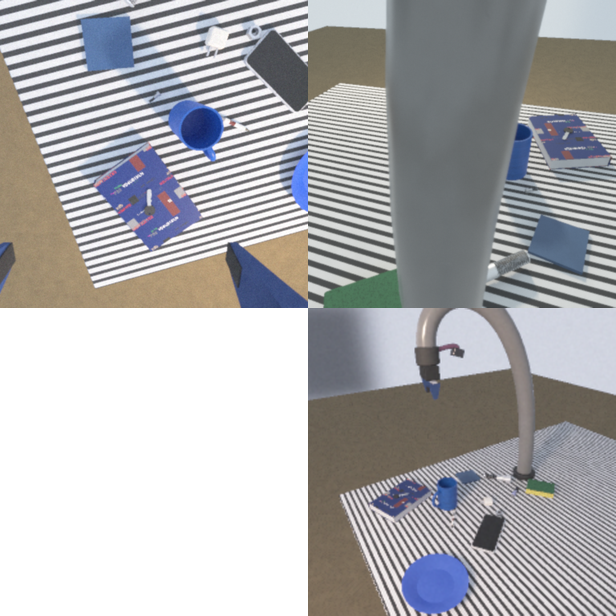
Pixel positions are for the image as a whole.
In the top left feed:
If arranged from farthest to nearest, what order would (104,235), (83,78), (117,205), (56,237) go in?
(56,237) > (104,235) > (117,205) > (83,78)

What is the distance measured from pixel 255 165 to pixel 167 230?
21.3 centimetres

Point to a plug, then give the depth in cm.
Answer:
[216, 38], 41.9 cm

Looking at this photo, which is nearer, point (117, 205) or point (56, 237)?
point (117, 205)

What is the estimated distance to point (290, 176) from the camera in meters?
0.53

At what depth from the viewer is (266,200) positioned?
53.8 cm

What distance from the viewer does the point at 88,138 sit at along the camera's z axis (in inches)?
18.11

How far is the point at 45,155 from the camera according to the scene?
18.10 inches

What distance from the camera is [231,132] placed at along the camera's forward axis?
1.599ft

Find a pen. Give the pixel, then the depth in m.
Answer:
(234,124), 0.475 m

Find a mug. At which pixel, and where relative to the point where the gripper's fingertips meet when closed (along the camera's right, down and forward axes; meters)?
(196, 126), offset (0.093, -0.097, 0.346)

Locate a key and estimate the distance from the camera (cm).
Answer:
(149, 206), 48.1 cm

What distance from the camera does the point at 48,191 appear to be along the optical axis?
131.9 cm

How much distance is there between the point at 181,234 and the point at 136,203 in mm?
129

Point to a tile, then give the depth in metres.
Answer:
[107,43], 0.414 metres

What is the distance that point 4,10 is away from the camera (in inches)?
15.36

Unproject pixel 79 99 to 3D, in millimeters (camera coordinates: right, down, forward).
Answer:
(-126, -92, 440)

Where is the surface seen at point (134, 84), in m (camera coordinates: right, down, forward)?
(-0.033, -0.118, 0.443)

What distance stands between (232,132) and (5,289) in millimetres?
1592

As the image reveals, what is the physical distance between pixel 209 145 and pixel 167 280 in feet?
4.58

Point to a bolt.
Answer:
(155, 96)

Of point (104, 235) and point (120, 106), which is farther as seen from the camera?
point (104, 235)

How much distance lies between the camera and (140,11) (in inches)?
16.23
